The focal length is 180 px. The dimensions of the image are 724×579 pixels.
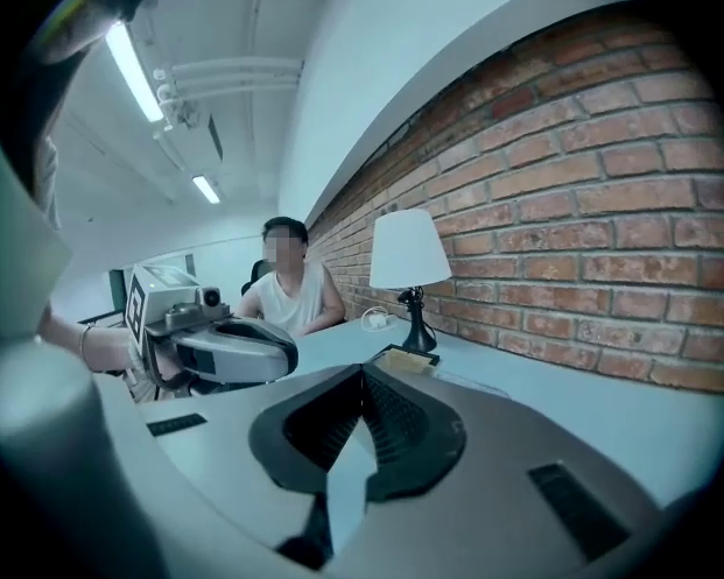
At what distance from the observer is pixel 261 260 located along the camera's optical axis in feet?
3.324

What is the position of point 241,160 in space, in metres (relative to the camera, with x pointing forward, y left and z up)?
(2.259, 2.081, 2.208)

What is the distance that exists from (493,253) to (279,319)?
859mm

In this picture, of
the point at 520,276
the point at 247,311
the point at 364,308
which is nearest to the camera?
the point at 520,276

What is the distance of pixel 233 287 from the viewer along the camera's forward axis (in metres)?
3.849

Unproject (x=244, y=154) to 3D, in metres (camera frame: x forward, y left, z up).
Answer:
(2.140, 1.958, 2.214)

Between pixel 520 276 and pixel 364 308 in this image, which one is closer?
pixel 520 276

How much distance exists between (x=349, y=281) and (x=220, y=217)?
447.3 cm

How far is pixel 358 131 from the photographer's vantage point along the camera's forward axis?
1.488ft

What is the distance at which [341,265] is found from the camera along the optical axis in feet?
3.945

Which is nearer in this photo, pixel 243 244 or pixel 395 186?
pixel 395 186

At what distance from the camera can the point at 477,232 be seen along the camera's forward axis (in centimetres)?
36.6

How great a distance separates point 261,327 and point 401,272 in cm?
29.4

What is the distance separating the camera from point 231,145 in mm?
1810

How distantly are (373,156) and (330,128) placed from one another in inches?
10.28

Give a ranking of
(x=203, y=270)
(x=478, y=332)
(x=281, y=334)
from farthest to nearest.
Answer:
1. (x=203, y=270)
2. (x=478, y=332)
3. (x=281, y=334)

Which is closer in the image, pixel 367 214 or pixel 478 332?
pixel 478 332

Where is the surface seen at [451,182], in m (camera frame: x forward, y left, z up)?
(0.384, -0.234, 0.277)

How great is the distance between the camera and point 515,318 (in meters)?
0.324

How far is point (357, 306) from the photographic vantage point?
43.40 inches

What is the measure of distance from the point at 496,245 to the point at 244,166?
12.731 ft

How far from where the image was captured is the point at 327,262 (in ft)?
4.855

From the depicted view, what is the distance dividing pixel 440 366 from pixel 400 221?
1.135 ft
